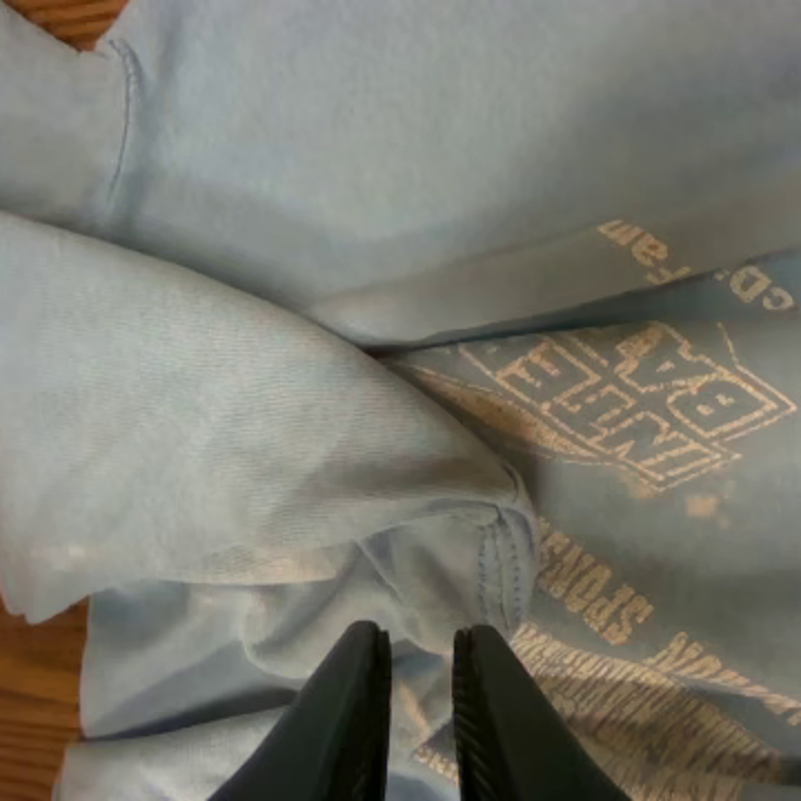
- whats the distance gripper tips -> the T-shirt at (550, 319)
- About 82 millimetres.
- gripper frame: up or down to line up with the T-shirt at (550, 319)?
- Up.
